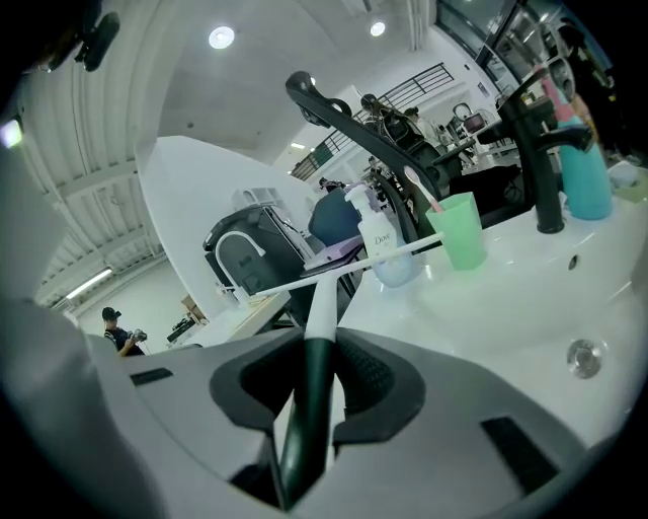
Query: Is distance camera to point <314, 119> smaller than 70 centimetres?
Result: yes
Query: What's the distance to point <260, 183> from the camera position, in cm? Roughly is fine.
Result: 284 centimetres
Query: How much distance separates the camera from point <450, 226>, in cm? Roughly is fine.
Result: 16 centimetres
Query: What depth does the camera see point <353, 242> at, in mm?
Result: 785 millimetres
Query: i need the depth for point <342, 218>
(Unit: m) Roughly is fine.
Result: 0.99 metres
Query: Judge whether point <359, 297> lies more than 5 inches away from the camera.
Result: yes
